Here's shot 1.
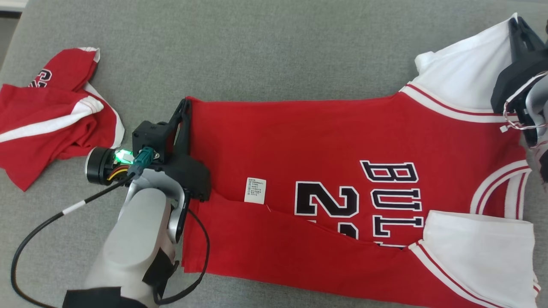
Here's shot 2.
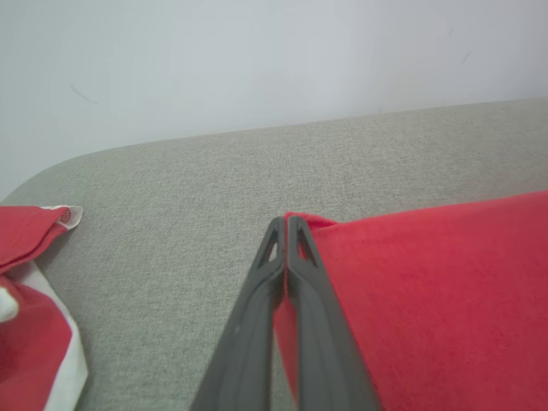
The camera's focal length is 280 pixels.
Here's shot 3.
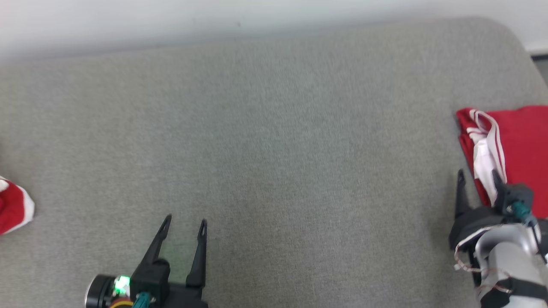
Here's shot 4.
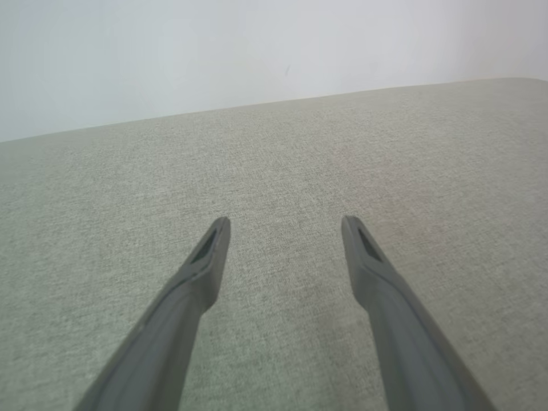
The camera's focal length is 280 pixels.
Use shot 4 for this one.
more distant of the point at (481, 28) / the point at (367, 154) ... point at (481, 28)
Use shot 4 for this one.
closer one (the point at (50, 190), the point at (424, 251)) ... point at (424, 251)
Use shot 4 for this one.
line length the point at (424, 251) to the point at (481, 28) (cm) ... 66.3
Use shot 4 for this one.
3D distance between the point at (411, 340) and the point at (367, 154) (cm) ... 18.6
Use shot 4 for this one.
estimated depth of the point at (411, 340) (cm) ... 6.0
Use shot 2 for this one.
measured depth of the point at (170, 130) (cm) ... 45.9
